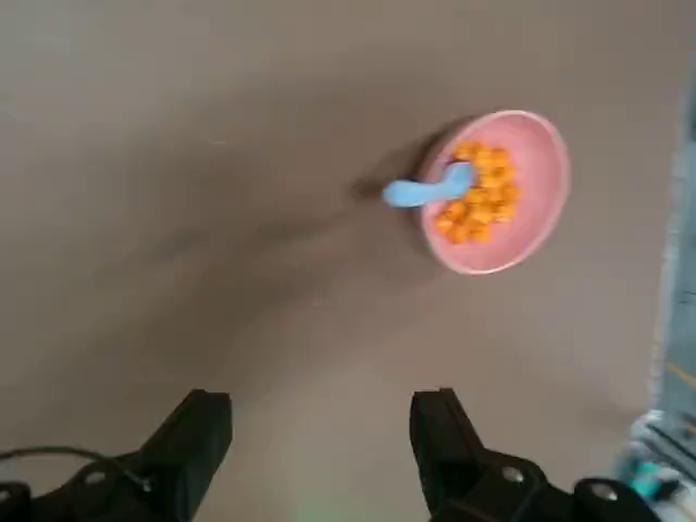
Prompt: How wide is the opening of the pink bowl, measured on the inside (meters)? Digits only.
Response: 0.126

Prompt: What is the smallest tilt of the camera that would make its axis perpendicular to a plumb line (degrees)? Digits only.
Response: 59

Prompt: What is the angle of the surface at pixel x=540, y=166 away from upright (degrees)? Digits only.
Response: 19

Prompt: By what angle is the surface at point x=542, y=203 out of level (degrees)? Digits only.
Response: 76

